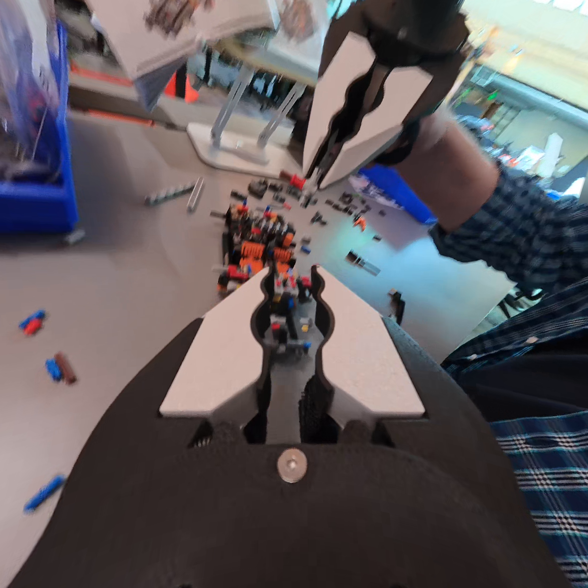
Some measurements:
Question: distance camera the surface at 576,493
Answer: 143 mm

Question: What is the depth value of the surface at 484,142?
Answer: 4471 mm

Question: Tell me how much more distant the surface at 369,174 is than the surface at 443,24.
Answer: 558 mm

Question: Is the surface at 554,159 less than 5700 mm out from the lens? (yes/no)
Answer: yes

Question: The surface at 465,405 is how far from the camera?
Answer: 64 mm

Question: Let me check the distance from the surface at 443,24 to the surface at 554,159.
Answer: 3638 mm

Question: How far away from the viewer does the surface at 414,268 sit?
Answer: 461 mm

